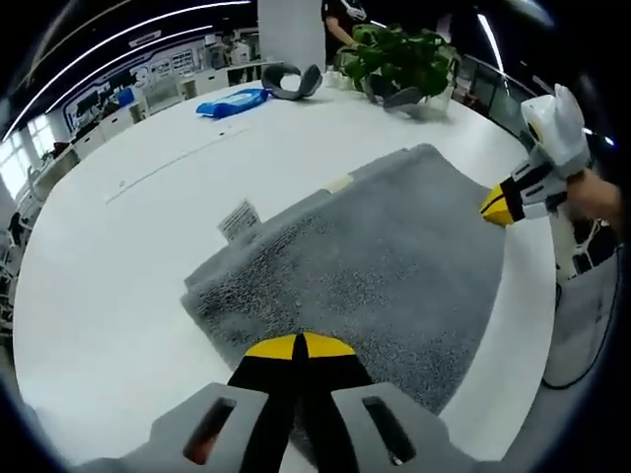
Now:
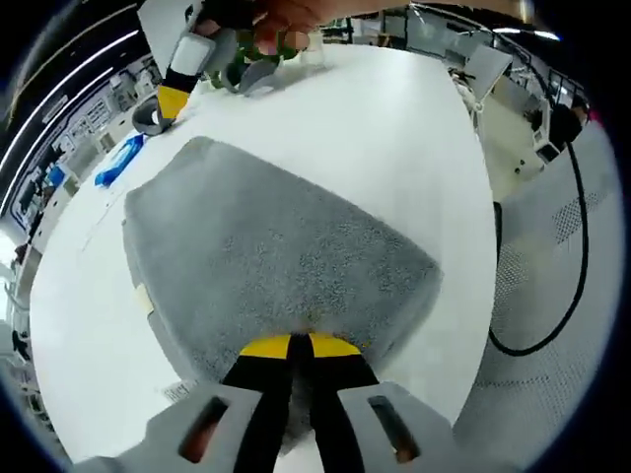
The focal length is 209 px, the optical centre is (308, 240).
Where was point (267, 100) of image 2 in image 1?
[411, 126]
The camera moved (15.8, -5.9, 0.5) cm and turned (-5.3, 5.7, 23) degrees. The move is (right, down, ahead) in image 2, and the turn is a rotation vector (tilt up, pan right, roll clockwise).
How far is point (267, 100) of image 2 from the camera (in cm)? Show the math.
Same point in image 1: (411, 126)
Lens distortion: too large to triangulate
Depth ≈ 36.8 cm
